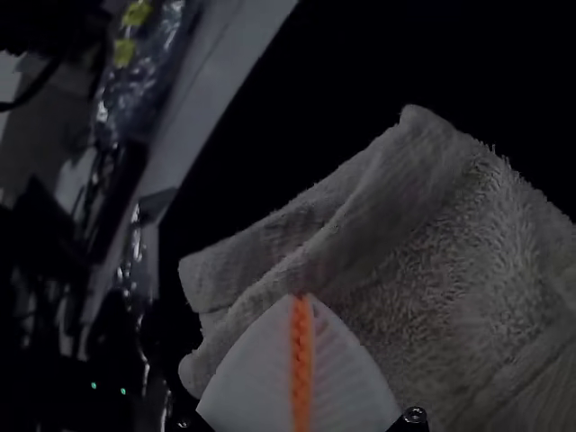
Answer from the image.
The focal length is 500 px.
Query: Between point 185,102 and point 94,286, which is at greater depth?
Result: Point 94,286.
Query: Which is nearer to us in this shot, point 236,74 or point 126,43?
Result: Point 236,74.
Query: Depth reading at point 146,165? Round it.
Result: 0.74 m.
